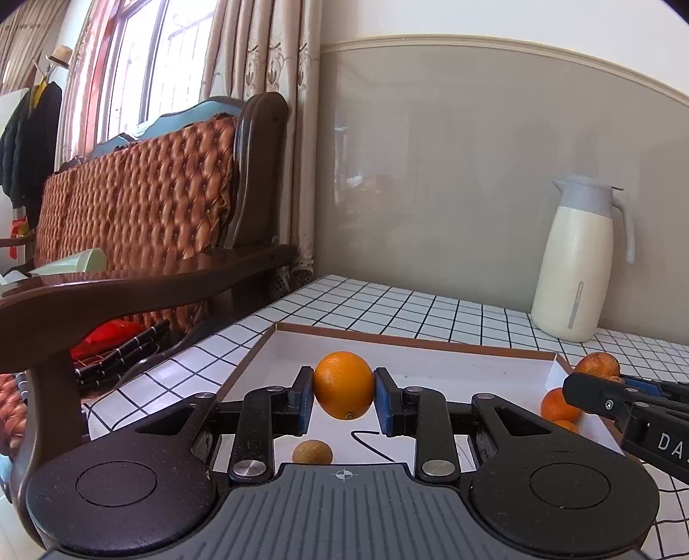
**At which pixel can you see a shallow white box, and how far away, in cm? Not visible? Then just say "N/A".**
(414, 345), 33.4 cm

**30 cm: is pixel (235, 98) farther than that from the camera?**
Yes

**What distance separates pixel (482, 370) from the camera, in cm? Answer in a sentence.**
The camera sees pixel (482, 370) at a depth of 32.5 cm.

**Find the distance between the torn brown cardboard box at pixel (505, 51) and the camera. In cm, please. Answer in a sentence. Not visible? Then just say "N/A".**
N/A

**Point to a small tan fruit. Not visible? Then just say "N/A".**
(312, 452)

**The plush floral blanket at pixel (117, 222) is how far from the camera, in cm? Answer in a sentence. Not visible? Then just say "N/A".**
N/A

